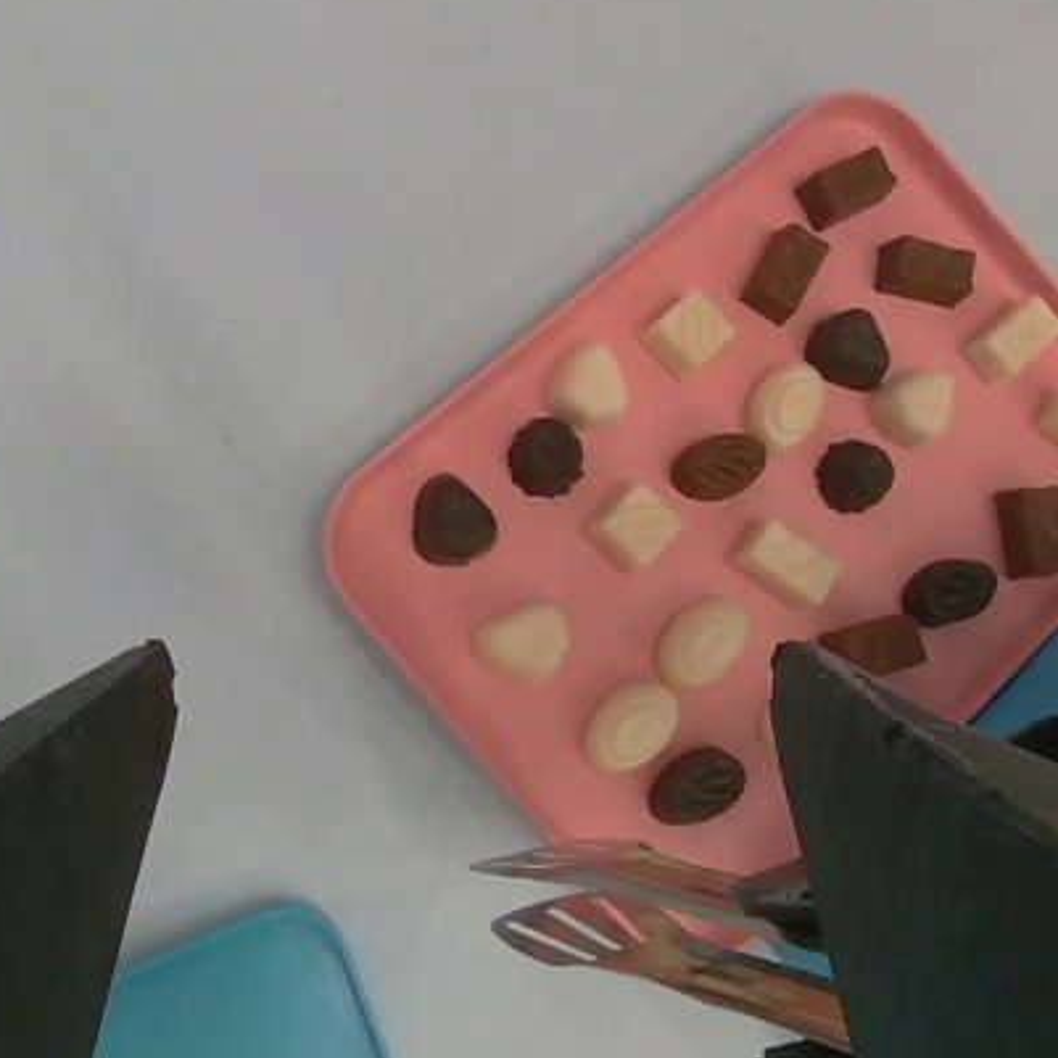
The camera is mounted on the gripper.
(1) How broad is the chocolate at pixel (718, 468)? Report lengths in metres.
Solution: 0.024 metres
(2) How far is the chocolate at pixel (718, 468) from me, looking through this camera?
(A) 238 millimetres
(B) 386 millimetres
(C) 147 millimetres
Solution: (B)
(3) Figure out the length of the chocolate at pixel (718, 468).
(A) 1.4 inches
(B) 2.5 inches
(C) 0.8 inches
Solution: (A)
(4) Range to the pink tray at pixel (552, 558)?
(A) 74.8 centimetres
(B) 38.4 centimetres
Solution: (B)
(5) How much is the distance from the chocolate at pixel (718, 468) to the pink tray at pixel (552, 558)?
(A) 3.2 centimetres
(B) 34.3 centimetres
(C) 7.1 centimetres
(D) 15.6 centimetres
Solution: (C)
